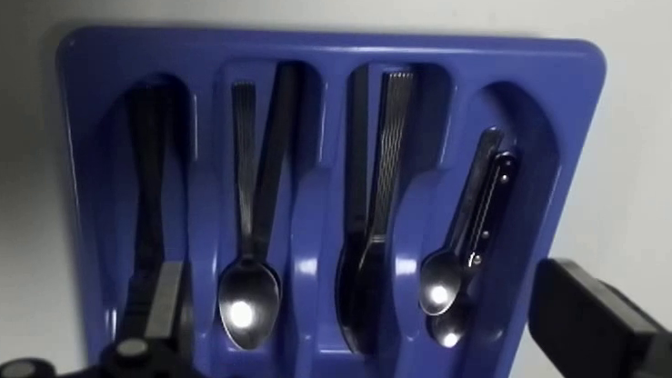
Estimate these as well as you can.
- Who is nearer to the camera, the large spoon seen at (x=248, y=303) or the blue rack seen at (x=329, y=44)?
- The blue rack.
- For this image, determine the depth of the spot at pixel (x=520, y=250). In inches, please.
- 15.4 inches.
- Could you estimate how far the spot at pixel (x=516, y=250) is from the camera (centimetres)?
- 39.5 centimetres.
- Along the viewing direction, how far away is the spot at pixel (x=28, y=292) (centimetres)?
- 40.5 centimetres.
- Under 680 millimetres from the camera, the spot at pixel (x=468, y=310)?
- Yes.
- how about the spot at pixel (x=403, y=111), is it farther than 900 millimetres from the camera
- No.
